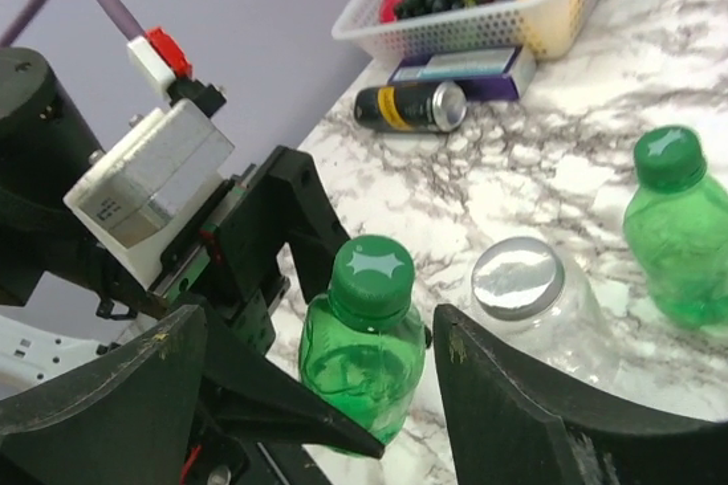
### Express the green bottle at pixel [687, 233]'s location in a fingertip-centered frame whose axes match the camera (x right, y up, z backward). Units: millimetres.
(194, 28, -129)

